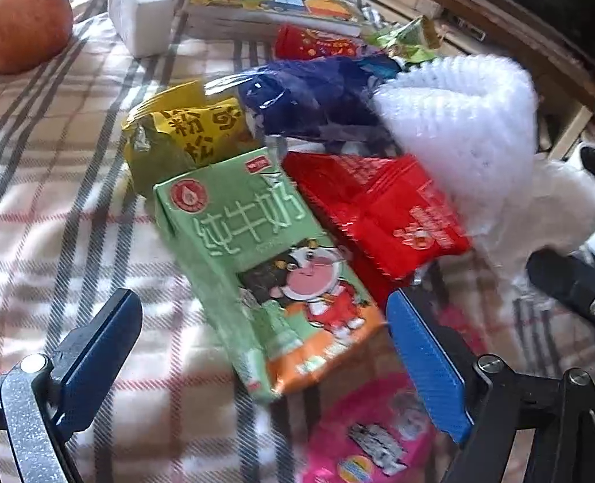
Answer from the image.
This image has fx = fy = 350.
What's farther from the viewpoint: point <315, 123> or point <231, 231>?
Point <315, 123>.
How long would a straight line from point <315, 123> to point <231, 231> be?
Roughly 6.4 centimetres.
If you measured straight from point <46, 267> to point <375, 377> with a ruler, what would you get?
Roughly 14.5 centimetres.
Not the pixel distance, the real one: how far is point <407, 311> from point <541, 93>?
Roughly 128.1 centimetres.
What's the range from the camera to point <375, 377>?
Roughly 13.6 centimetres.
